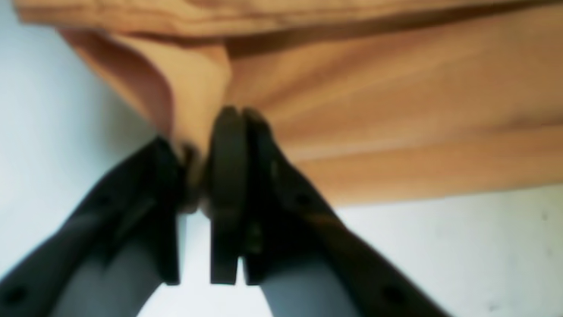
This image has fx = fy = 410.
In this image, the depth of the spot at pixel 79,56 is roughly 0.099 m.
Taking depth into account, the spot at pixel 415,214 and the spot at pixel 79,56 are 0.112 m apart.
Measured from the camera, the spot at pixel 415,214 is 0.141 m away.
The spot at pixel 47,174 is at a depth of 0.105 m.
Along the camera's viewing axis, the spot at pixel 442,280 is 0.147 m out.
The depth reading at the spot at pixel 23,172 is 0.103 m.
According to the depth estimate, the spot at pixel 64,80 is 0.102 m from the camera.
